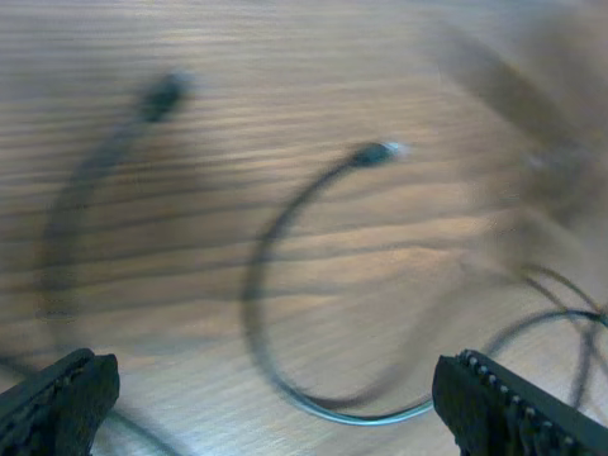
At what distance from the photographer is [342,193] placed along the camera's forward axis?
246 millimetres

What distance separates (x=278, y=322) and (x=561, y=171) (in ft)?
0.901

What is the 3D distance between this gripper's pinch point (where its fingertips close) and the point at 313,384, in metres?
0.119

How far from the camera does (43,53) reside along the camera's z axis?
194mm

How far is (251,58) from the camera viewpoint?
246 mm

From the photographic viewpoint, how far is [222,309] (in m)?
0.197

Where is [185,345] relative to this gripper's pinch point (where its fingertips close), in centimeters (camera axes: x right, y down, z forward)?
(-4.7, 2.0, 9.0)

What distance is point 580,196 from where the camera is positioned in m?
0.343

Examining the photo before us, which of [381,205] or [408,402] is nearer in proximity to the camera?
[408,402]

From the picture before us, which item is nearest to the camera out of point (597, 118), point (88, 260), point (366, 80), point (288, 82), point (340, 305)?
point (88, 260)

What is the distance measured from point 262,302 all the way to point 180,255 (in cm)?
4.7

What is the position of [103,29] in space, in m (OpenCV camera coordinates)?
(-0.107, -0.106, 0.211)

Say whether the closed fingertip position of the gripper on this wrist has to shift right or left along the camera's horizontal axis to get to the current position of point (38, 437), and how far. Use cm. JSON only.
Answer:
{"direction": "left", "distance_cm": 3.5}

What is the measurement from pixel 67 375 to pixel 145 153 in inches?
5.81

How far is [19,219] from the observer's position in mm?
170

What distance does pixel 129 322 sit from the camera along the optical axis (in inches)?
6.99

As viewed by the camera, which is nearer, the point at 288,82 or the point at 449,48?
the point at 288,82

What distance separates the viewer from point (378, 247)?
24.5 centimetres

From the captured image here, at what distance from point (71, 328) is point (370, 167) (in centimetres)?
18.6

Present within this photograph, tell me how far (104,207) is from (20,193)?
0.035 m

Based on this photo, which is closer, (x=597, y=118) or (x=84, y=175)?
(x=84, y=175)

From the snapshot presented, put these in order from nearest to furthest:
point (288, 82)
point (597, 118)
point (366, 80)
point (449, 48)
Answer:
point (288, 82) < point (366, 80) < point (449, 48) < point (597, 118)

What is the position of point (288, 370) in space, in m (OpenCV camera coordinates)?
(-0.008, 0.070, 0.202)

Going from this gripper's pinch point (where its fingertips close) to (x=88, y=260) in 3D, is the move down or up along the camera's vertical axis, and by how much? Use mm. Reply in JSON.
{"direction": "up", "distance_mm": 19}

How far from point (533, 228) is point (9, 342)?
12.81 inches

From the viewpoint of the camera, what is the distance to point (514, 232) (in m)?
0.299

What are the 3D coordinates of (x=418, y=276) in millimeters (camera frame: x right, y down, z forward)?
(68, 29, 252)
